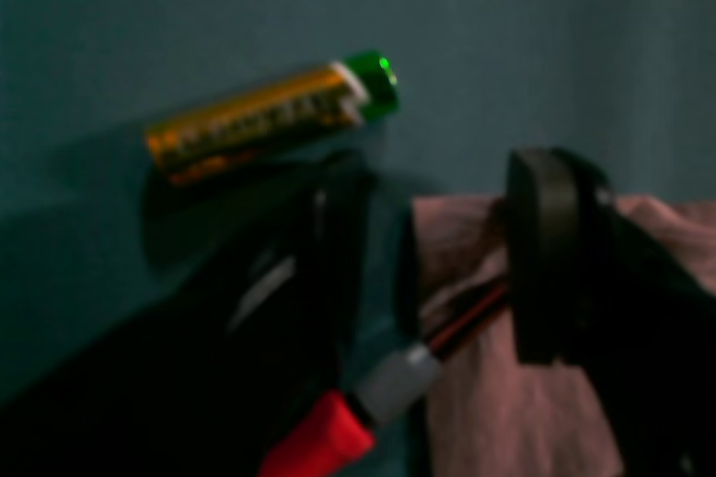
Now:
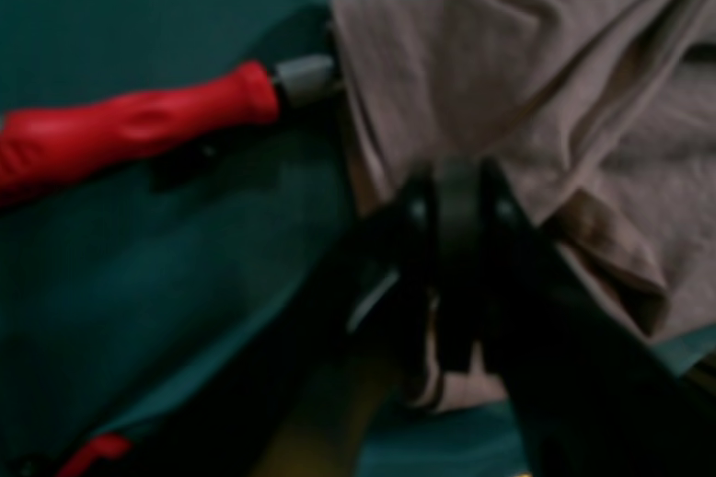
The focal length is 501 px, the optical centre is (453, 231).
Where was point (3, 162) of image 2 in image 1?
out of view
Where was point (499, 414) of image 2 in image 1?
out of view
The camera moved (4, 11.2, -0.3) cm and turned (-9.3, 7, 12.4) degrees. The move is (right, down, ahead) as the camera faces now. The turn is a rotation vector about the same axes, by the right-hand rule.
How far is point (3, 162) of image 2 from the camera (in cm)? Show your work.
Match in image 1: out of view, so can't triangulate
Depth by eye ≈ 11.3 cm
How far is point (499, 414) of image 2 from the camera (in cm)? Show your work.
Match in image 1: out of view, so can't triangulate
Depth by eye ≈ 18.1 cm
